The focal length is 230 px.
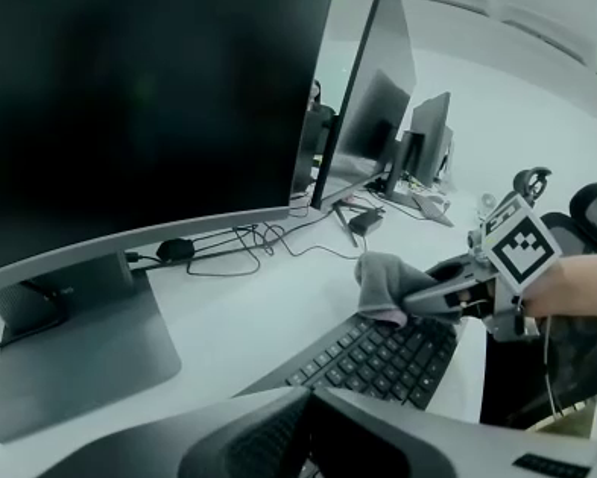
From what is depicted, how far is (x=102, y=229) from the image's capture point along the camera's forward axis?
155 mm

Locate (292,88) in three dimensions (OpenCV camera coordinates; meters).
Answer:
(-0.007, -0.145, 0.206)

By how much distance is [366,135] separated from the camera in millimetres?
438

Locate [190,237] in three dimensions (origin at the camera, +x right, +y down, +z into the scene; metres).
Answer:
(-0.201, -0.007, 0.410)

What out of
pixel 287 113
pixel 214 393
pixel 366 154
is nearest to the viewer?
pixel 214 393

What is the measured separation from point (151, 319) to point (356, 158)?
425mm

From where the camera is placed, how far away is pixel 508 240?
0.18 m

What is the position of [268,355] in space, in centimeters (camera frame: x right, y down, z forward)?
(-3.4, 12.6, 22.6)

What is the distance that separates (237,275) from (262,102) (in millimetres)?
237

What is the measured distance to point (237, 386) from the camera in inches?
7.43

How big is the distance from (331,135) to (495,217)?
0.23 metres

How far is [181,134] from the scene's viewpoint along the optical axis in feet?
0.55

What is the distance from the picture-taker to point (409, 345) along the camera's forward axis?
0.800 ft

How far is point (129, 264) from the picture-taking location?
0.31 metres

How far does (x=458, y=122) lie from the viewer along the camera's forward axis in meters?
2.57

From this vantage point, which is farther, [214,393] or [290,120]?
[290,120]

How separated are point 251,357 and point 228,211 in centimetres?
15.5

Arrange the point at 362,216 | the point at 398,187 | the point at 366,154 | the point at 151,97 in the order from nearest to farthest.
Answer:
the point at 151,97 < the point at 366,154 < the point at 362,216 < the point at 398,187

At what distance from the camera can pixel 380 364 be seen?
21.3cm

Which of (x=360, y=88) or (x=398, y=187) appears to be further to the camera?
(x=398, y=187)

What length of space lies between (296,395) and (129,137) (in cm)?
19.7

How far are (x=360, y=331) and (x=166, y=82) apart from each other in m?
0.30

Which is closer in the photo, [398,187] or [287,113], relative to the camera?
[287,113]
